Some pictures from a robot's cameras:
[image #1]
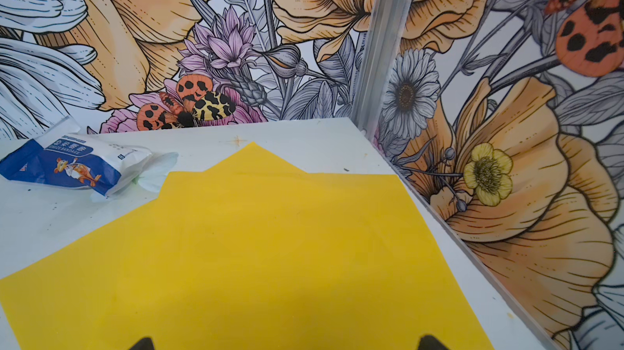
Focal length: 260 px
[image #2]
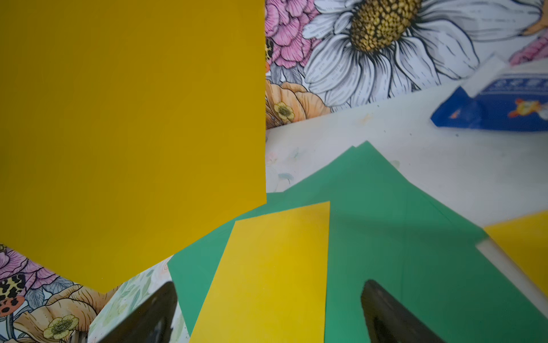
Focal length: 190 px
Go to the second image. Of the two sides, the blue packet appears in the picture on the right.
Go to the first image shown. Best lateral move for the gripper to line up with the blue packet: left.
